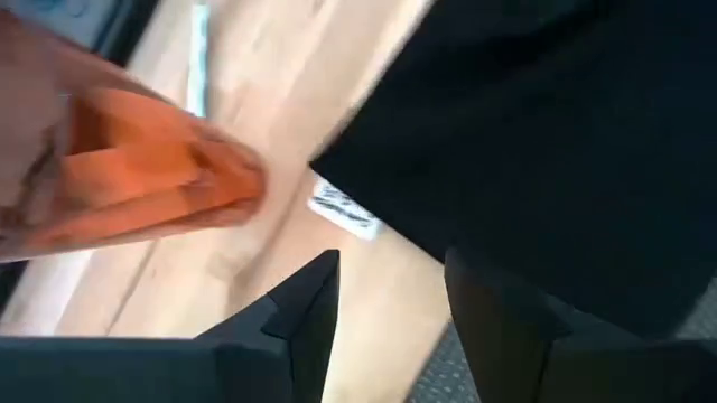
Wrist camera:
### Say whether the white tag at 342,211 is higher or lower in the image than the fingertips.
higher

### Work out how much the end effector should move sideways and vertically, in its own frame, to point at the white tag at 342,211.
2.4 cm left and 3.5 cm down

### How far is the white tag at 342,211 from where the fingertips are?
14.6 cm

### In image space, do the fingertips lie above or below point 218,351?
above

